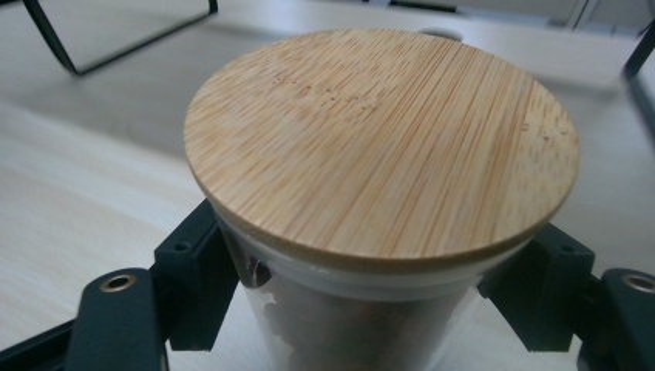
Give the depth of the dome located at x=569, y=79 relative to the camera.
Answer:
The camera can't see the dome from here.
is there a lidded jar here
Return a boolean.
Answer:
True
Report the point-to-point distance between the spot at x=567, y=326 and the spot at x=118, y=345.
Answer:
8.6 centimetres
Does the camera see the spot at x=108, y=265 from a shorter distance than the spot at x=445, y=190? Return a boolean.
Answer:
False
